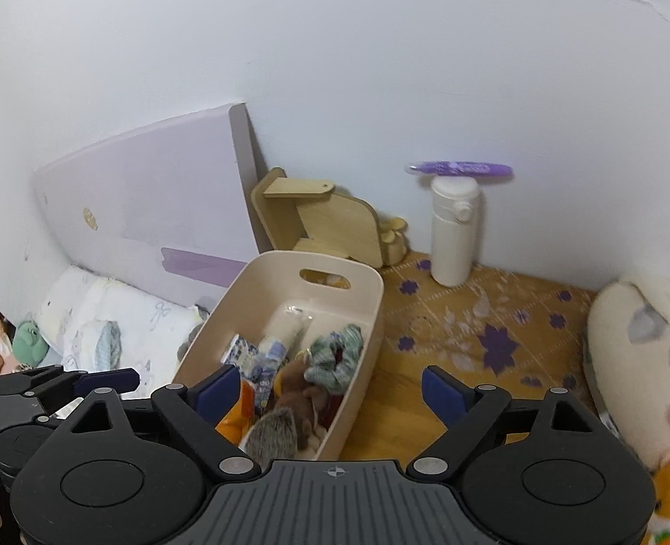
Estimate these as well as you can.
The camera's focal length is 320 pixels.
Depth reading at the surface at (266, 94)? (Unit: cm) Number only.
43.3
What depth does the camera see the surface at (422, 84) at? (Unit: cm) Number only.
34.0
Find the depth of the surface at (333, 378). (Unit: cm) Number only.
35.3
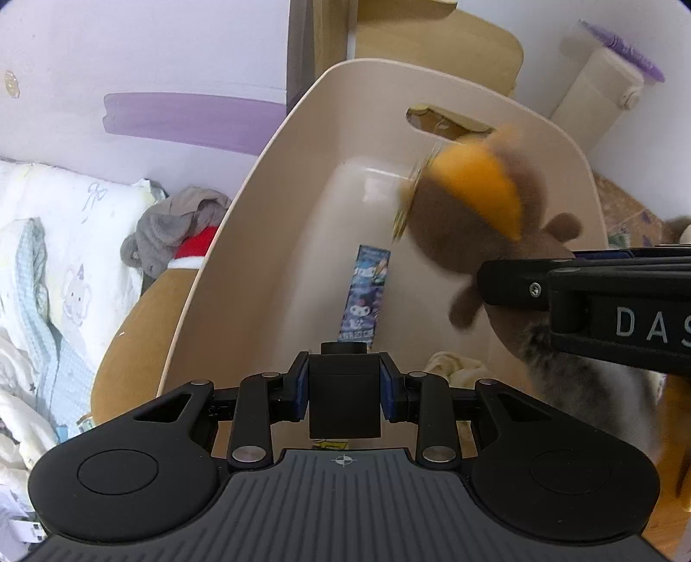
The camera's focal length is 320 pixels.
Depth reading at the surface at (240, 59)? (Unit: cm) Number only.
26.0
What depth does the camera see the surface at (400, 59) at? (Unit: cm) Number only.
27.7
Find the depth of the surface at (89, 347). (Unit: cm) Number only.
48.7
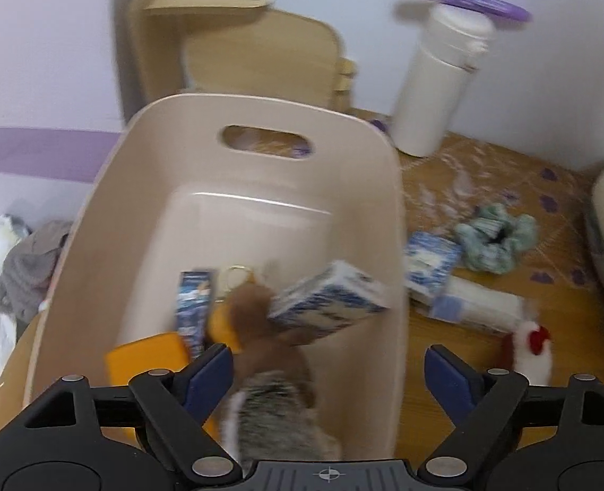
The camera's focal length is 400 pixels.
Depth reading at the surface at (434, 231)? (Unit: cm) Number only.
37.5
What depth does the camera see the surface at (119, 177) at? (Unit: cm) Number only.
25.9
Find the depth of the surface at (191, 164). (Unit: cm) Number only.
33.4
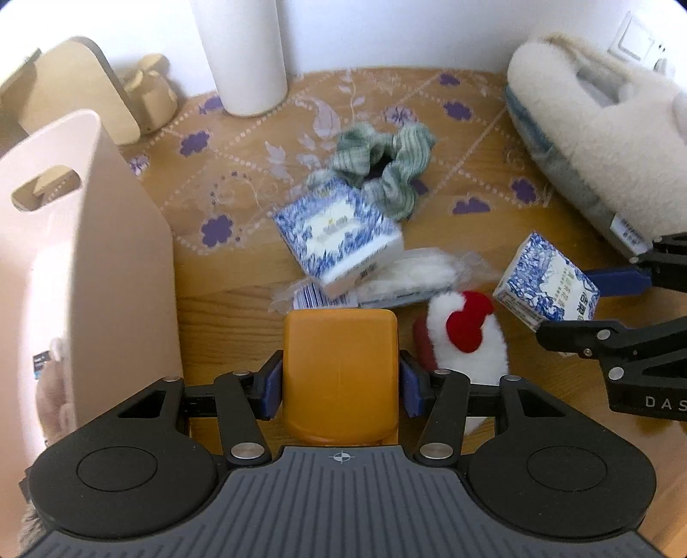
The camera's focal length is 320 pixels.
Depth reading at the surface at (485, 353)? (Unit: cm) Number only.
13.5
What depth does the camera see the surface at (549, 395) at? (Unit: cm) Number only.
7.5
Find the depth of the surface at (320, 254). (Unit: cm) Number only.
14.1
